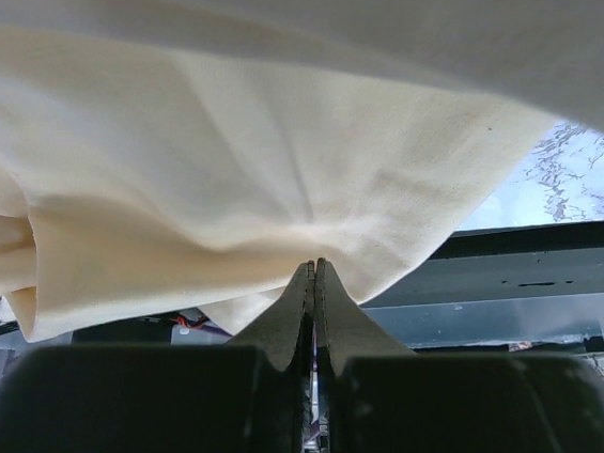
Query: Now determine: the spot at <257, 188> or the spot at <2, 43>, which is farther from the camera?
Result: The spot at <257, 188>.
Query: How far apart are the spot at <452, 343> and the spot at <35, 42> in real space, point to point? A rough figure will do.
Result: 23 inches.
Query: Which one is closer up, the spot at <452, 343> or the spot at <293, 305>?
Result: The spot at <293, 305>.
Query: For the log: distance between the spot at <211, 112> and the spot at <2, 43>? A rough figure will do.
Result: 2 inches.
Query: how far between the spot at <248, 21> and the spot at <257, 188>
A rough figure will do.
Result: 2 inches.
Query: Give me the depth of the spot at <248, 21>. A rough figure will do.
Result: 3 inches.
